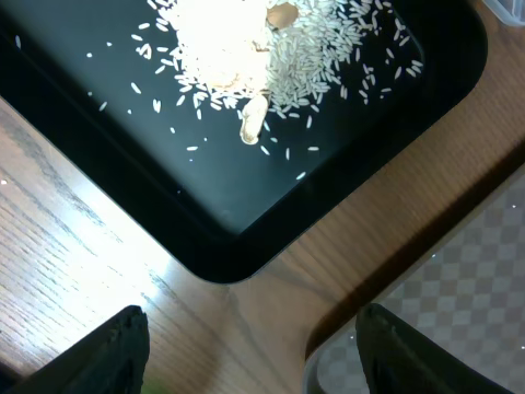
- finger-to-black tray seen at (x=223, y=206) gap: 0.131 metres.
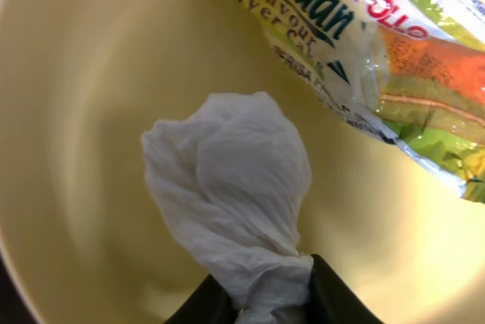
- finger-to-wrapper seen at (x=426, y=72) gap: 0.080 metres.
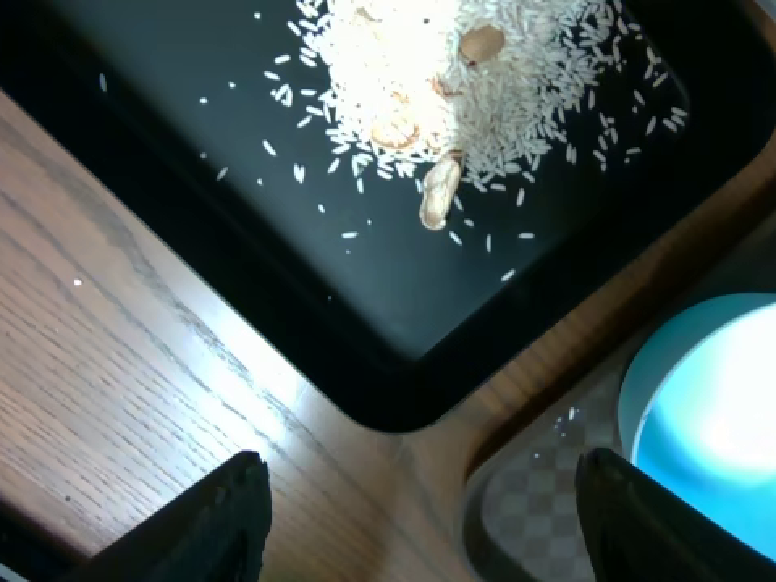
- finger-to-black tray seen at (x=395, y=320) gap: 0.132 metres.
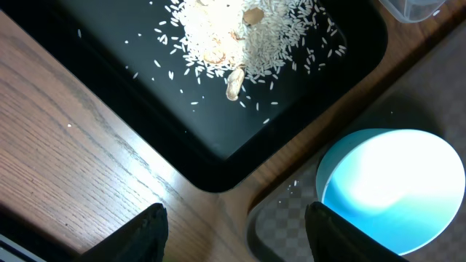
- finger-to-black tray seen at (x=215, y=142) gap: 0.132 metres.
